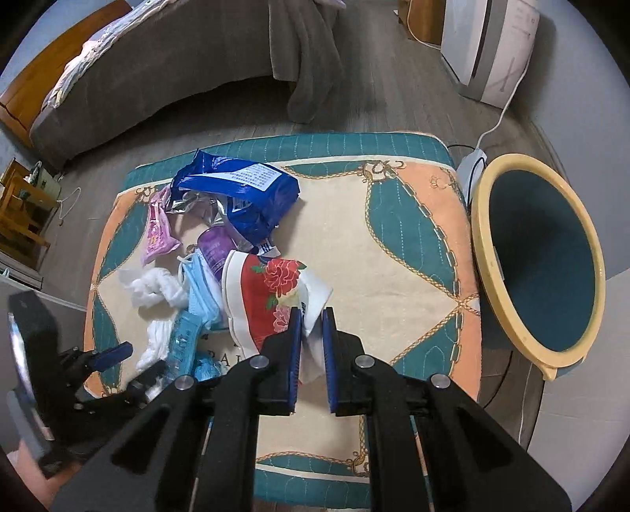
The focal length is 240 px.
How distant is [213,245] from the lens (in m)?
0.21

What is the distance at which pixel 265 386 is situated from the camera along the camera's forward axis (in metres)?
0.07

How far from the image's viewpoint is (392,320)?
19.8 centimetres

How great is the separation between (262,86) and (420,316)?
3.114ft

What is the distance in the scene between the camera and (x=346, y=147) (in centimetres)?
26.1

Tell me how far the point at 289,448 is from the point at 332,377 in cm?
16.5

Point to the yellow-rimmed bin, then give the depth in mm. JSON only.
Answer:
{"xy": [484, 256], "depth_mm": 173}

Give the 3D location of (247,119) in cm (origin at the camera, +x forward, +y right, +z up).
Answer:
(67.9, -21.1, 45.1)

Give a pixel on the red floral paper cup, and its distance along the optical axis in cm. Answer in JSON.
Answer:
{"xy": [272, 291], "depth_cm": 14.0}

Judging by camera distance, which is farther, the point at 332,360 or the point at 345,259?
the point at 345,259

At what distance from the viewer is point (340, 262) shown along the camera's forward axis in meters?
0.23

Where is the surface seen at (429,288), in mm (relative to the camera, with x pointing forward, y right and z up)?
(200, 106, -28)

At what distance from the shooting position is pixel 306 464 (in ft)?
0.53

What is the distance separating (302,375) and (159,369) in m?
0.15

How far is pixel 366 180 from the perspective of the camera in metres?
0.25

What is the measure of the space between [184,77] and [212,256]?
0.71m

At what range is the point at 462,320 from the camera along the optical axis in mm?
183

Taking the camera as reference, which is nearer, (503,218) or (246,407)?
(246,407)

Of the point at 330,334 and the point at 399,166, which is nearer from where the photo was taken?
the point at 330,334
